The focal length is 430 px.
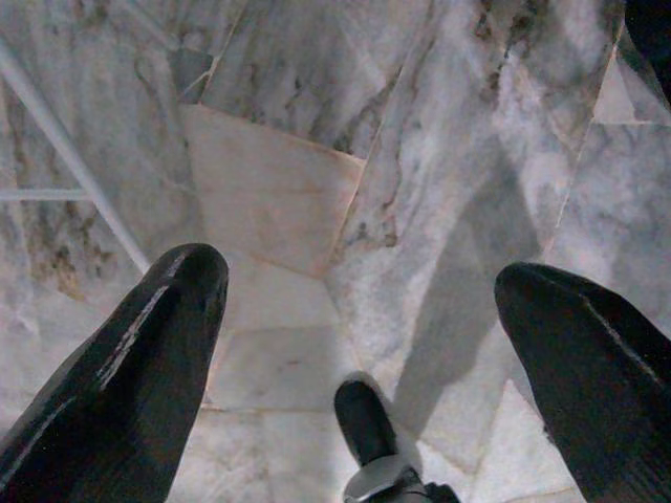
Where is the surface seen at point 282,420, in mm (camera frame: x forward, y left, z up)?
(631, 84, -252)

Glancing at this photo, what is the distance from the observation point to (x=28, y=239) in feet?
2.31

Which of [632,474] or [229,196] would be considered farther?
[229,196]

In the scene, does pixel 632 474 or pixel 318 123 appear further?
pixel 318 123

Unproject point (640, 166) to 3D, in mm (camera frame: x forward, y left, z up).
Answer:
(654, -467, 132)

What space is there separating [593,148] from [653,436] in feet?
2.37

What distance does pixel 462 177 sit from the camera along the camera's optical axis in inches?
26.07

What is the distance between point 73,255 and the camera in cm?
69.4

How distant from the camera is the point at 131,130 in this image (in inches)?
27.93

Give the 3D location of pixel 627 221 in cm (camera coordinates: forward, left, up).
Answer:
(64.1, -43.9, 4.5)

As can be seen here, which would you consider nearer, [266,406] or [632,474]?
[632,474]

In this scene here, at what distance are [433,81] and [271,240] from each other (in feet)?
1.21

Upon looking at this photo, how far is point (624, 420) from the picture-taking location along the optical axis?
2.50 inches

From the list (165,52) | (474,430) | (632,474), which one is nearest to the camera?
(632,474)

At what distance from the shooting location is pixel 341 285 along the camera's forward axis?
0.65m

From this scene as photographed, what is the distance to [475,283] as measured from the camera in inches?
25.11

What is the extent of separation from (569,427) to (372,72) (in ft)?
2.29

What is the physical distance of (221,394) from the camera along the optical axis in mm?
642

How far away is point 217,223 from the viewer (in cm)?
67.7

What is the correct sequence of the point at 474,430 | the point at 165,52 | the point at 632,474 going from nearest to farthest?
the point at 632,474 < the point at 474,430 < the point at 165,52

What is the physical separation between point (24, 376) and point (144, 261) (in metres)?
0.29

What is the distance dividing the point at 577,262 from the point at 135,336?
0.69 meters

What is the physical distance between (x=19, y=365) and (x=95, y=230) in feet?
0.81
